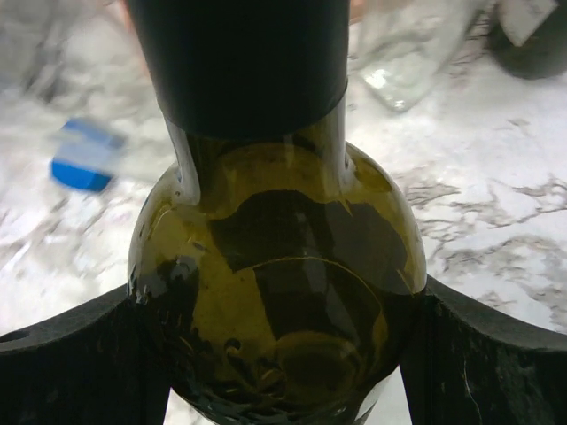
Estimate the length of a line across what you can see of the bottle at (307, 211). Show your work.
True size ≈ 6.9 cm
Edge pixels: (141, 213), (410, 210)
Size in pixels = √((410 − 141)² + (213 − 210)²) = 269 px
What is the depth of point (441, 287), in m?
0.11
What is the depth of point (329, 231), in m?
0.08
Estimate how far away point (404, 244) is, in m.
0.10
